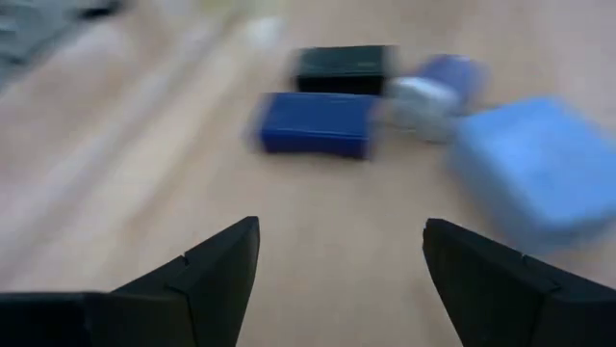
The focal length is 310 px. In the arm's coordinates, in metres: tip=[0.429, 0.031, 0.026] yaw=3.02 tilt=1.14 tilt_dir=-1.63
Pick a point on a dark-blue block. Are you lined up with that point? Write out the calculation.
Dark-blue block: pixel (315, 121)
Spot straight below the gripper: (343, 263)
Offset right in the image ≈ -0.008 m
Offset up in the image ≈ 0.068 m
Image right, in the arm's axes = (cos(yaw), sin(yaw)) = (cos(3.02), sin(3.02)) = (-0.993, 0.121)
Image up, in the arm's axes = (-sin(yaw), cos(yaw)) = (-0.121, -0.993)
Move = offset right × image right + offset up × image up = -0.008 × (-0.993, 0.121) + 0.068 × (-0.121, -0.993) = (0.000, -0.068) m
New position = tip + move = (0.429, 0.031) + (0.000, -0.068) = (0.429, -0.037) m
Distance to move = √(0.000² + (-0.068)²) = 0.068 m
Lined up (within 0.02 m)? 0.068 ≥ 0.02, so no
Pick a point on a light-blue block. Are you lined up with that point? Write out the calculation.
Light-blue block: pixel (533, 158)
Spot straight below the gripper: (343, 263)
Offset right in the image ≈ 0.073 m
Offset up in the image ≈ 0.020 m
Image right, in the arm's axes = (cos(yaw), sin(yaw)) = (cos(3.02), sin(3.02)) = (-0.993, 0.121)
Image up, in the arm's axes = (-sin(yaw), cos(yaw)) = (-0.121, -0.993)
Move = offset right × image right + offset up × image up = 0.073 × (-0.993, 0.121) + 0.020 × (-0.121, -0.993) = (-0.075, -0.011) m
New position = tip + move = (0.429, 0.031) + (-0.075, -0.011) = (0.354, 0.020) m
Distance to move = √((-0.075)² + (-0.011)²) = 0.076 m
Lined up (within 0.02 m)? 0.076 ≥ 0.02, so no
